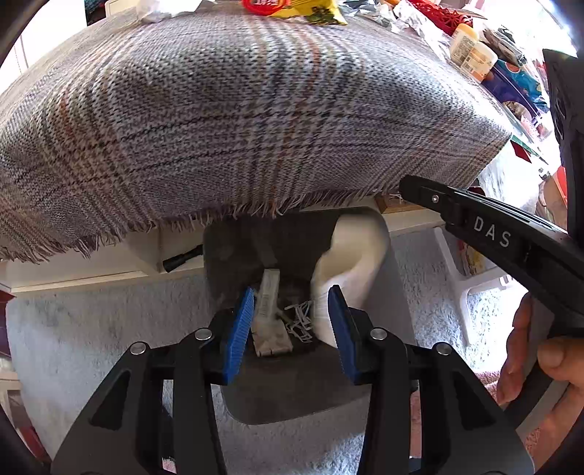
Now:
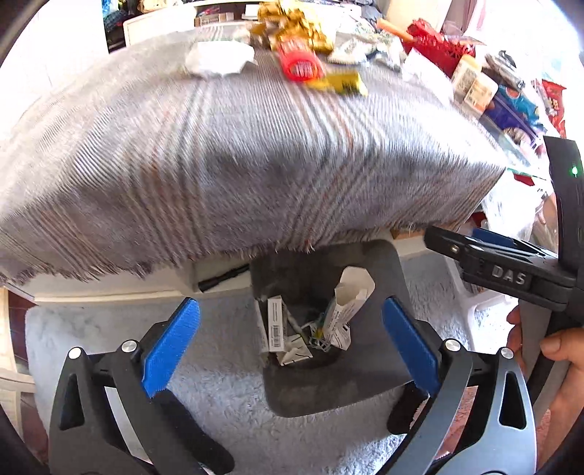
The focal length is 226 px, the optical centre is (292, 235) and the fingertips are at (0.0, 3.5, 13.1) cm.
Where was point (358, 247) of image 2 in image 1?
[341, 215]
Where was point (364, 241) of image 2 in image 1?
[344, 208]
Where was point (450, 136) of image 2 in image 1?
[451, 82]
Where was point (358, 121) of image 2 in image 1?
[330, 41]
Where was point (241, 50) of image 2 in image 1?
out of view
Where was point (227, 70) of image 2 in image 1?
[180, 11]
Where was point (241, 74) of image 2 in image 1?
[195, 13]
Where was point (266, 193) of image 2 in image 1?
[201, 128]
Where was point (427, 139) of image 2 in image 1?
[424, 74]
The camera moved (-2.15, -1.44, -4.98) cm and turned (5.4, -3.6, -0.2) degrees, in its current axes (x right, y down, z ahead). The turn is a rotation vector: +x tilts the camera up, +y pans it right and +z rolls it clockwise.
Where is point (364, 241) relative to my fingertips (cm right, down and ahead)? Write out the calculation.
Match in image 1: (344, 208)
Lens distortion: too large to triangulate
Estimated depth ≈ 28.9 cm
Right of the camera ≈ 9.5 cm
Down from the camera ≈ 0.8 cm
Offset = (right, down, depth) - fingertips = (9.5, 0.8, 28.9) - (0.0, 3.5, 13.1) = (9.5, -2.7, 15.8) cm
Between the fingers? no
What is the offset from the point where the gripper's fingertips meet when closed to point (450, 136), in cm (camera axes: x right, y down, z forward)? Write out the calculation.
Match in image 1: (451, 82)
Lens distortion: too large to triangulate
Estimated depth ≈ 17.1 cm
Right of the camera ≈ 16.0 cm
Down from the camera ≈ -10.1 cm
Offset = (right, down, depth) - fingertips = (16.0, -10.1, 17.1) - (0.0, 3.5, 13.1) = (16.0, -13.6, 4.0) cm
Between the fingers? no
